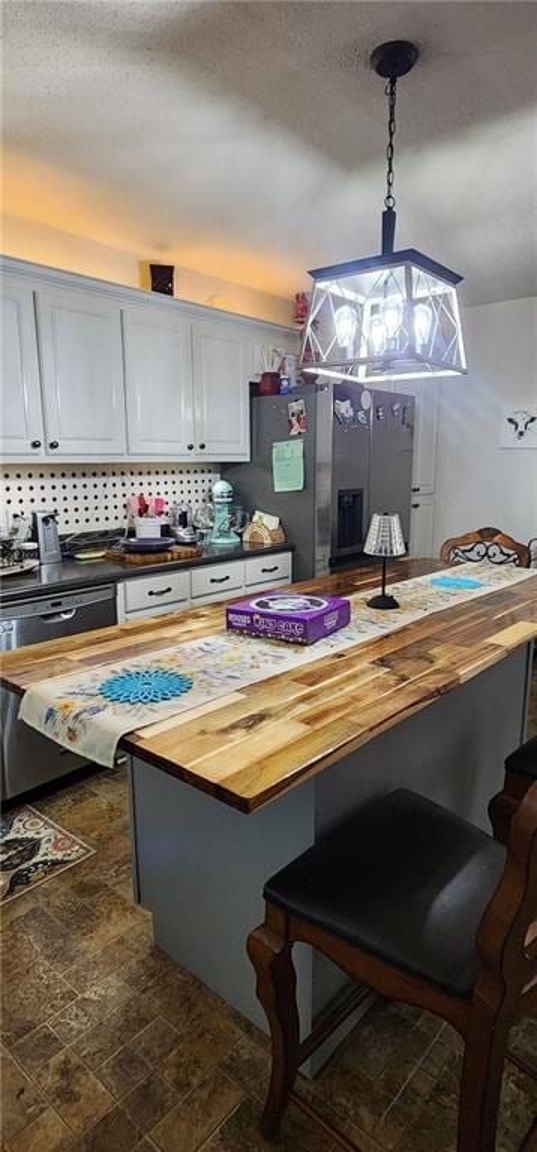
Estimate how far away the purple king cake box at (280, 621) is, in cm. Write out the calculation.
Opposite edges: (225, 610), (350, 623)
Physical size: about 32.2 cm
Size in the image = sqrt((350 - 225)^2 + (623 - 610)^2) = 126 px
Focal length: about 610 px
Depth = focal length * physical size / size in the image = 610 * 32.2 / 126 = 155.9 cm
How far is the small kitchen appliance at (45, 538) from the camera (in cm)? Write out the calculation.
Opposite edges: (43, 511), (49, 564)
Physical size: about 24.1 cm
Size in the image = sqrt((49 - 43)^2 + (564 - 511)^2) = 53 px
Depth = focal length * physical size / size in the image = 610 * 24.1 / 53 = 277.4 cm
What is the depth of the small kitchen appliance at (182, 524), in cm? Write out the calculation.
Opposite edges: (181, 504), (185, 545)
Physical size: about 23.5 cm
Size in the image = sqrt((185 - 181)^2 + (545 - 504)^2) = 41 px
Depth = focal length * physical size / size in the image = 610 * 23.5 / 41 = 349.6 cm
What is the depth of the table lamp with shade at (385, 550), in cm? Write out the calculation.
Opposite edges: (384, 513), (384, 610)
Physical size: about 28.3 cm
Size in the image = 610 - 513 = 97 px
Depth = focal length * physical size / size in the image = 610 * 28.3 / 97 = 178.0 cm
